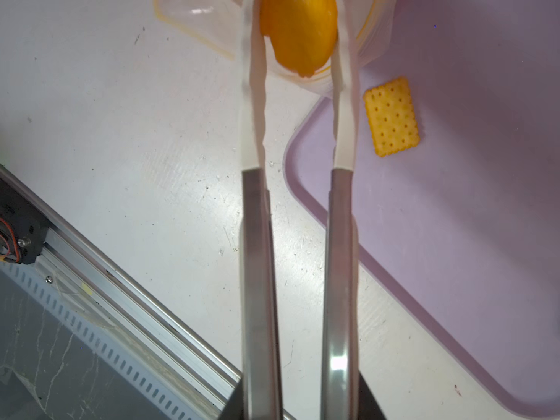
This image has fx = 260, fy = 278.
need width of the square cracker near (388, 101)
Answer in centimetres.
3.4 centimetres
